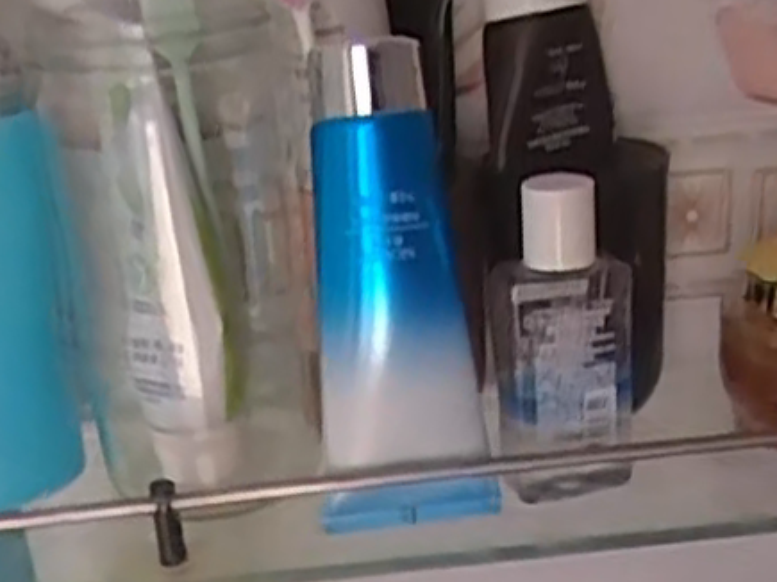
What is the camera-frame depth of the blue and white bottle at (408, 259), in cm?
39.1
